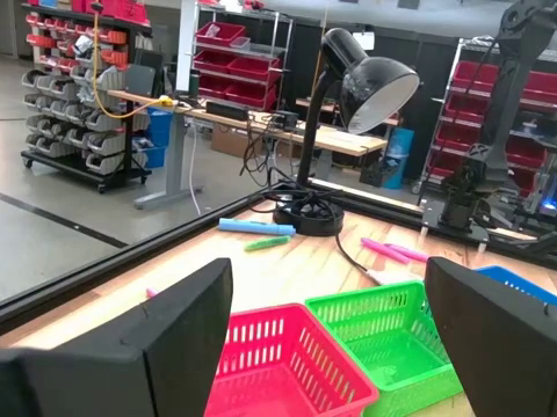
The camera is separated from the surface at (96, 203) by 2.82 m.
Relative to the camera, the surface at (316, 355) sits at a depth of 0.30 m.
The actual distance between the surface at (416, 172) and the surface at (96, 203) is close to 3.72 m.
